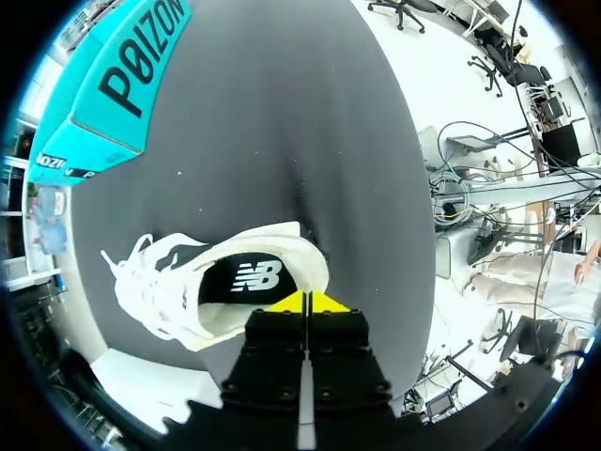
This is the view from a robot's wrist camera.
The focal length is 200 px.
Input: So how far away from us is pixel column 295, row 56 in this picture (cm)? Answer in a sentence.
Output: I'd say 23.3 cm.
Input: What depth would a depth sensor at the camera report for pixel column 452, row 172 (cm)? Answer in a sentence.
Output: I'd say 74.1 cm.
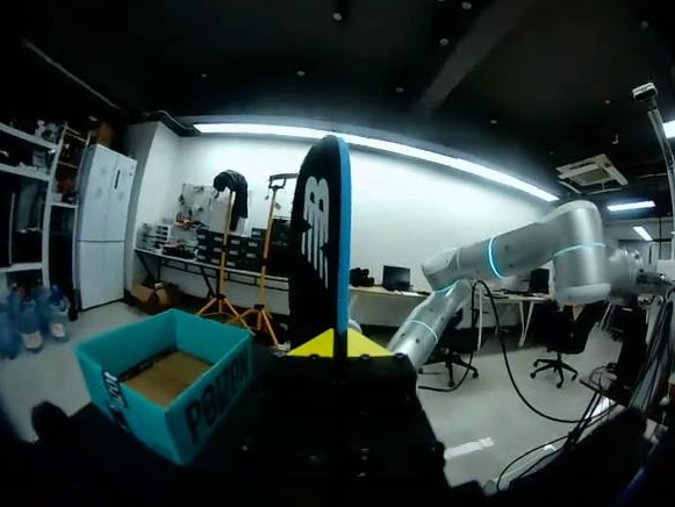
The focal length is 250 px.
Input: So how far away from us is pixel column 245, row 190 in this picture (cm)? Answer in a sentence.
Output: I'd say 242.9 cm.
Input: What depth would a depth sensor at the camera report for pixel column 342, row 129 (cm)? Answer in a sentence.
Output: I'd say 268.5 cm.
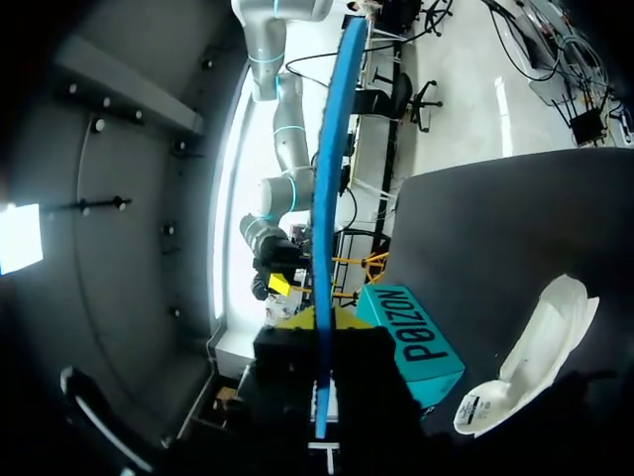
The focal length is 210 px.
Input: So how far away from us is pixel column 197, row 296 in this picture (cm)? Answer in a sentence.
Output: I'd say 300.8 cm.
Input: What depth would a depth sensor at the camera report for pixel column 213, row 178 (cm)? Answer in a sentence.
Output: I'd say 268.0 cm.
